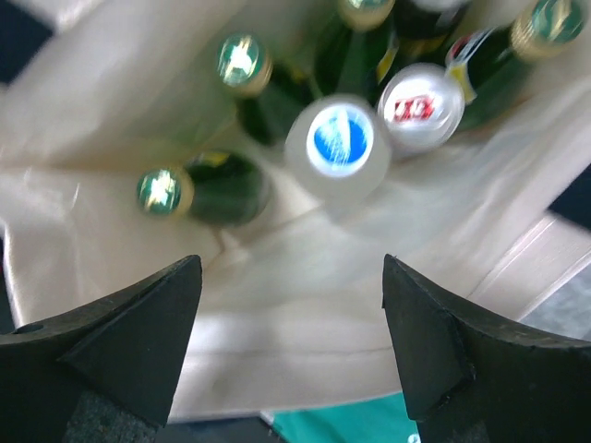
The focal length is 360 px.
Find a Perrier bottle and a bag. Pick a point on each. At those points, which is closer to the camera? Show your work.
Perrier bottle: at (354, 55), depth ≈ 23.3 cm
Bag: at (120, 97), depth ≈ 19.2 cm
Depths: 19.2 < 23.3
Closer to the camera: bag
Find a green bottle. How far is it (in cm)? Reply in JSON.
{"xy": [220, 189], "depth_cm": 24.9}
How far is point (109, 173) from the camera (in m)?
0.223
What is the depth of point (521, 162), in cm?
18.1
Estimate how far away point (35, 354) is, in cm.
5.9
